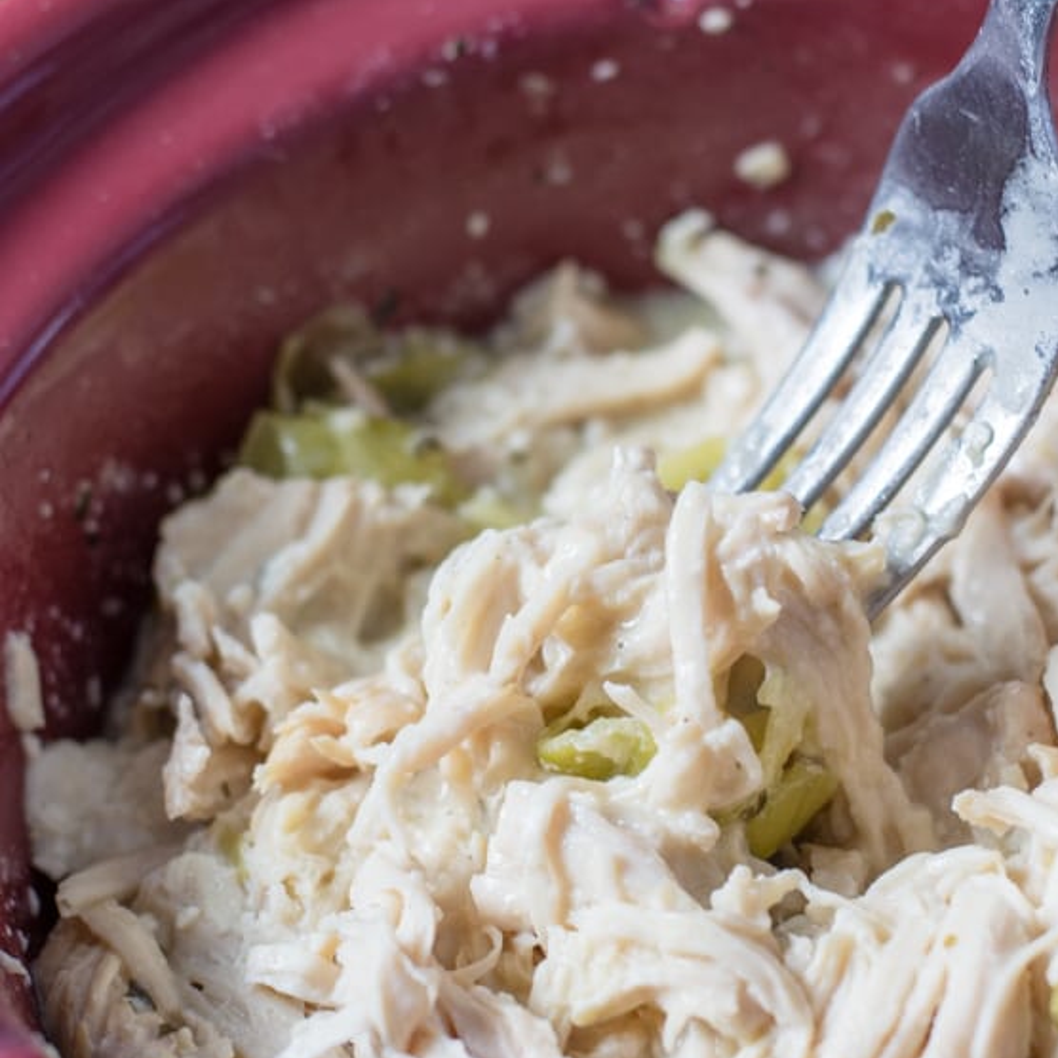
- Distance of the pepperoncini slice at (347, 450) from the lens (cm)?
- It's about 47.6 cm away.
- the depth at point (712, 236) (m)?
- 0.500 m, roughly.
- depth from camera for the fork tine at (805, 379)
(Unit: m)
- Estimated at 0.451 m.
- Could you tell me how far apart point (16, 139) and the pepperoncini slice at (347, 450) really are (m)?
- About 0.061 m, straight-line.
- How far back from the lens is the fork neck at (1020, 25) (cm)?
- 42.9 cm from the camera.
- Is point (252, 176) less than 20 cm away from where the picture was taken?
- No
